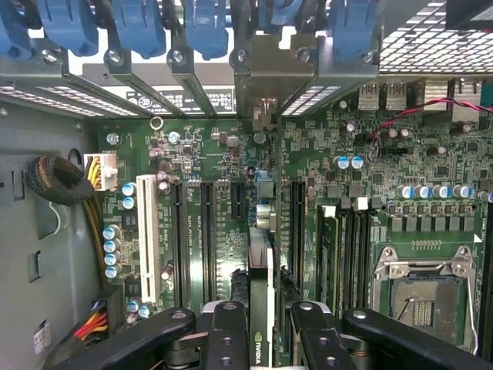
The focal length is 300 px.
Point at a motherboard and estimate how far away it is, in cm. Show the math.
Location: (372, 223)
Edges: (104, 207), (484, 234)
Apparent span = √((484 − 104)² + (234 − 207)²) = 381 px
Physical span ≈ 27.2 cm
Depth = focal length × physical span ÷ apparent span = 300 × 27.2 ÷ 381 = 21.4 cm
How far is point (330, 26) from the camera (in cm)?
9.0
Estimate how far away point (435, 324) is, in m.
0.222
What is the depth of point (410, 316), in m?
0.221
